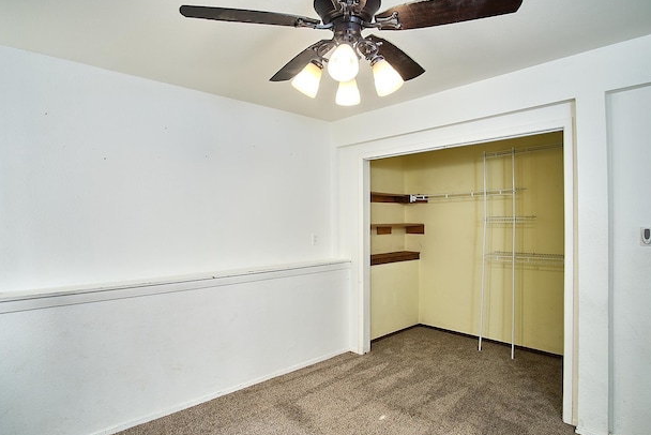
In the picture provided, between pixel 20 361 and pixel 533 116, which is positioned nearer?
pixel 20 361

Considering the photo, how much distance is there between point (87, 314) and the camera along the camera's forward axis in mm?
2277

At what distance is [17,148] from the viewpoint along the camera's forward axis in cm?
221

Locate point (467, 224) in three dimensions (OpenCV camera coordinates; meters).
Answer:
(1.61, 0.08, 4.28)

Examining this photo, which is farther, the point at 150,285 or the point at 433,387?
the point at 433,387

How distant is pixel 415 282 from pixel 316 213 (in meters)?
1.72

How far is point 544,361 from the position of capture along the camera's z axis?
351 cm

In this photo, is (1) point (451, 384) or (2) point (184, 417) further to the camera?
(1) point (451, 384)

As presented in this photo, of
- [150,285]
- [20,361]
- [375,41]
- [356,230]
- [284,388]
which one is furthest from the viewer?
[356,230]

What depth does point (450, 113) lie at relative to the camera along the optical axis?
294cm

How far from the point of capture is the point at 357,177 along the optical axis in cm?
377

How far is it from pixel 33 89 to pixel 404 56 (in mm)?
2203

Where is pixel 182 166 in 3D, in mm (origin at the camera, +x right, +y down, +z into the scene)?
(-1090, -387, 2850)

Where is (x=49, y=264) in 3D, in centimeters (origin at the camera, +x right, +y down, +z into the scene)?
(-170, 29, 230)

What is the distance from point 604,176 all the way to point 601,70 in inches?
25.0

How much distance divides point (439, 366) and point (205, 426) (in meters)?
2.05

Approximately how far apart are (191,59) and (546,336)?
391 cm

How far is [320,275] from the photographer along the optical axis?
3577mm

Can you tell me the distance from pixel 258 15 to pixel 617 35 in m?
2.02

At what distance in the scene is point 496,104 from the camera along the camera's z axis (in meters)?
2.69

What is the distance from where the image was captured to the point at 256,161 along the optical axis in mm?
3295

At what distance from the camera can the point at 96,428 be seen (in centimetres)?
229

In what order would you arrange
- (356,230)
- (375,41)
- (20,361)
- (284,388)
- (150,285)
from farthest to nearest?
1. (356,230)
2. (284,388)
3. (150,285)
4. (20,361)
5. (375,41)
